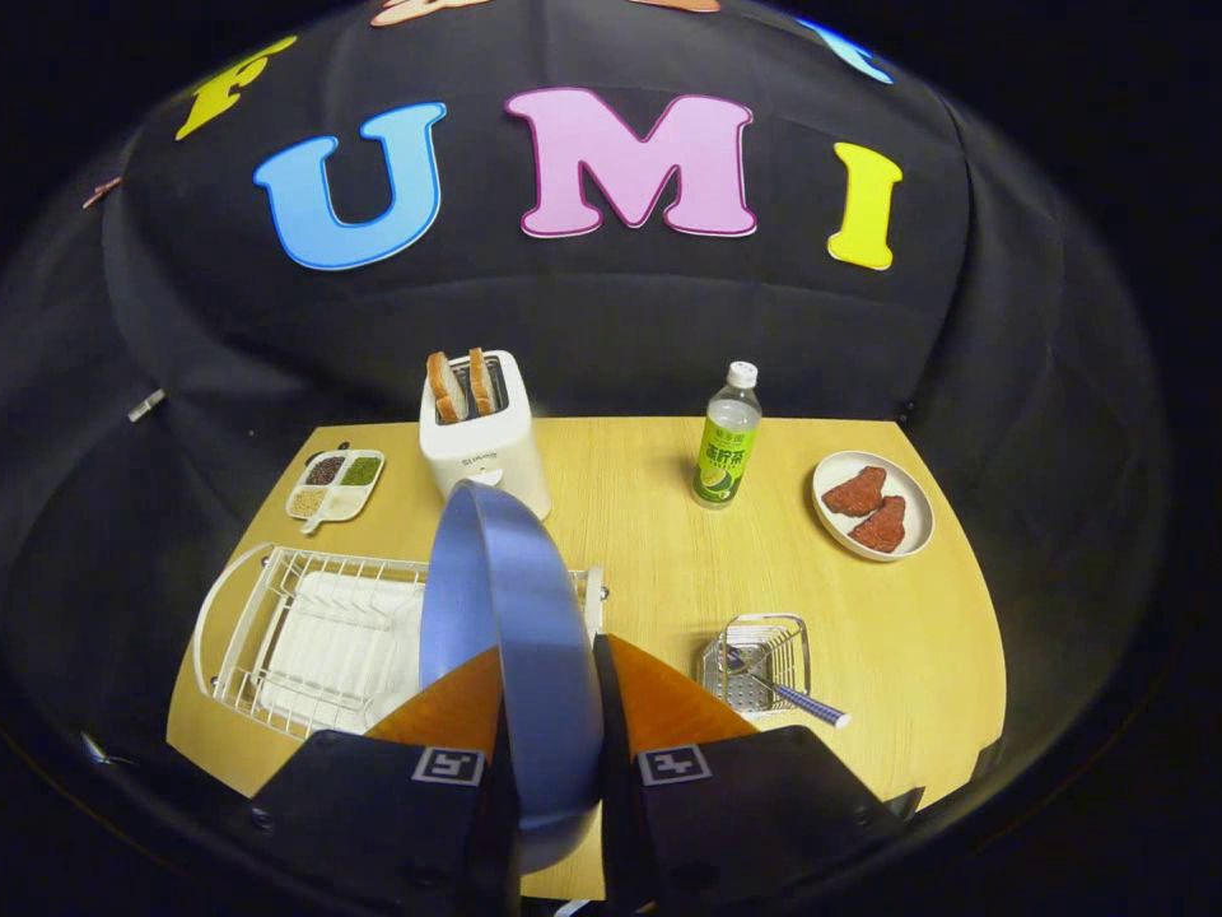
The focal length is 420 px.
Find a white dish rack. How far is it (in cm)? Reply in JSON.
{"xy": [322, 651], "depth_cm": 38.2}
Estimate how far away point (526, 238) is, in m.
0.509
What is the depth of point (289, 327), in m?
0.584
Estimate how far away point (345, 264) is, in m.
0.509
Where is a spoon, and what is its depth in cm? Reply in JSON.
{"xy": [736, 670], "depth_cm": 32.1}
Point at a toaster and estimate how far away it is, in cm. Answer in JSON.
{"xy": [481, 450], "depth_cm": 39.8}
